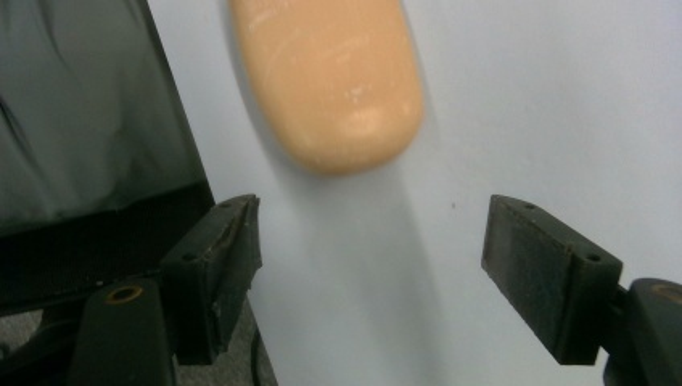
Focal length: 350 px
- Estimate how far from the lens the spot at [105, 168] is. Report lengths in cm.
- 19.8cm
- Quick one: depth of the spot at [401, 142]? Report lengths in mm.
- 125mm
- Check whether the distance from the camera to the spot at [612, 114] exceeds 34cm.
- No
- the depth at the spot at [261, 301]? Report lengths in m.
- 0.142m
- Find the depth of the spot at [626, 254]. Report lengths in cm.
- 15.6cm
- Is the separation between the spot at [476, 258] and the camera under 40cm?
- Yes
